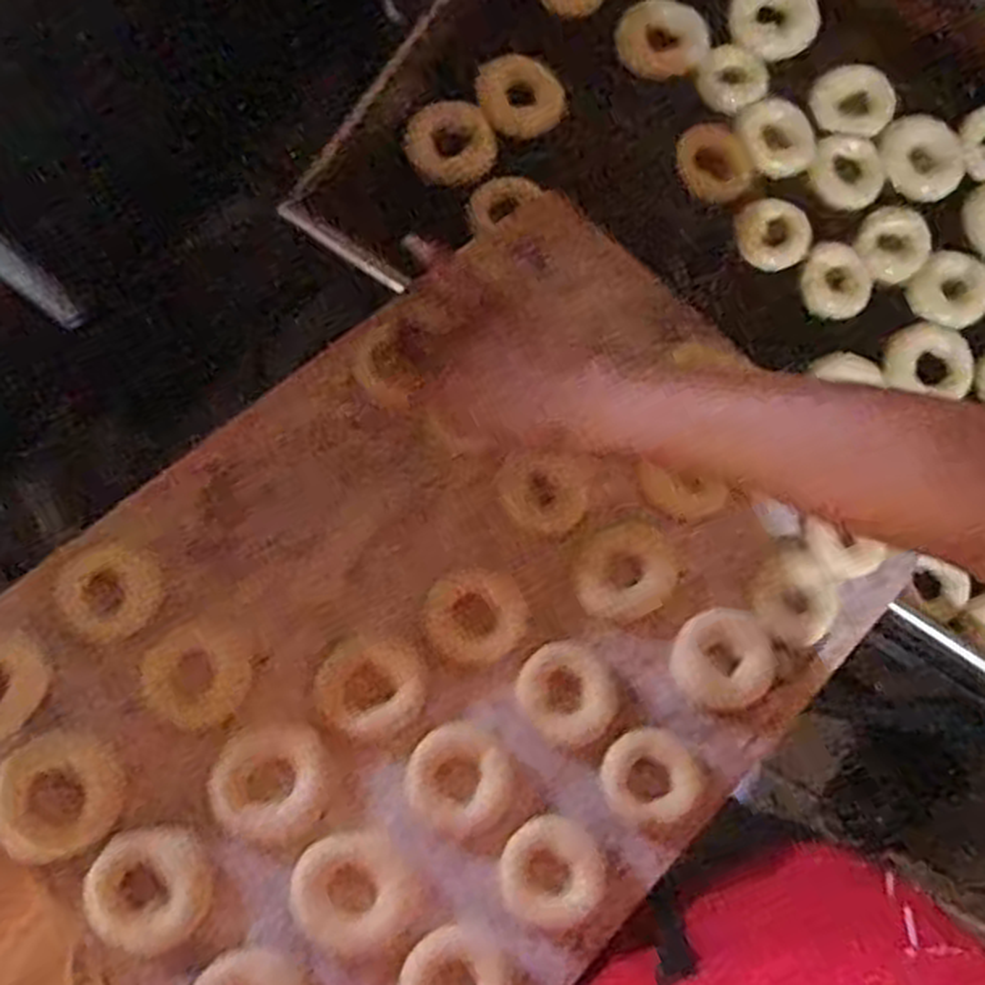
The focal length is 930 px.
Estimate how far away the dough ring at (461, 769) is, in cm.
60.7
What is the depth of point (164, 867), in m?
0.544
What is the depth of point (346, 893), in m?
0.567
